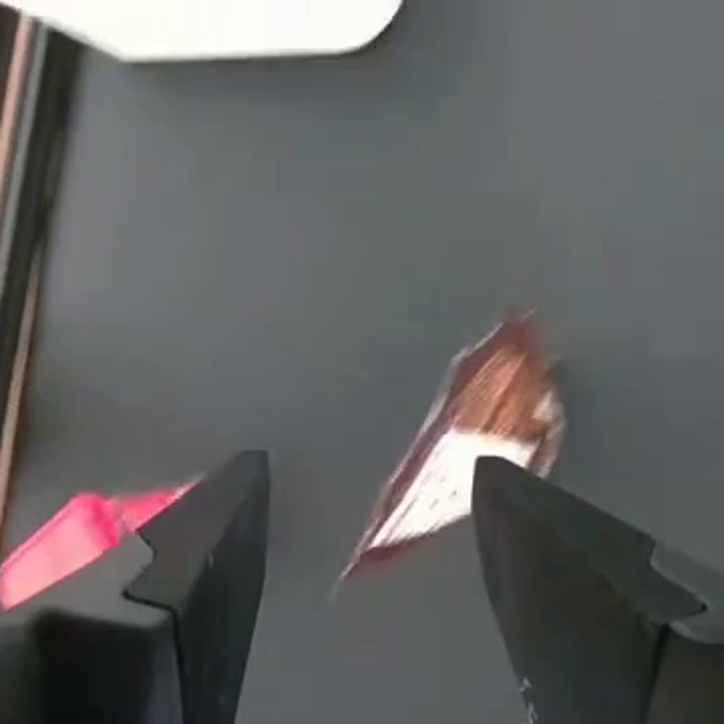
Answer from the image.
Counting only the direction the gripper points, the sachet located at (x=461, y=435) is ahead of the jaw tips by 0.04 m.
